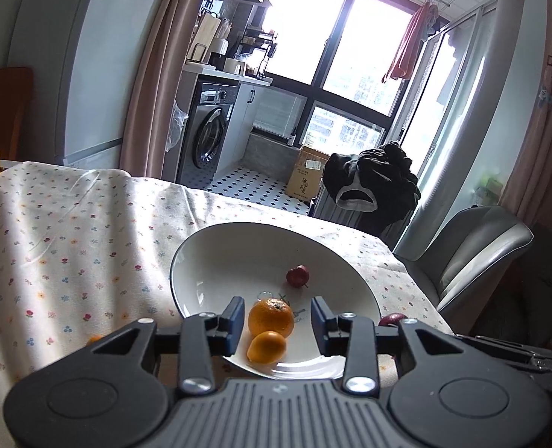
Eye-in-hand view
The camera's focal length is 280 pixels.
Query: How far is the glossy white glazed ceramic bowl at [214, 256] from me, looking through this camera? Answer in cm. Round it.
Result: 28 centimetres
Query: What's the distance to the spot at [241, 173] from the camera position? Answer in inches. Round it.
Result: 103 inches
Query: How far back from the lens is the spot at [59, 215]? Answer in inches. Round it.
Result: 11 inches
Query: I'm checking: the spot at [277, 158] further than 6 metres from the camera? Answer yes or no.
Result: no
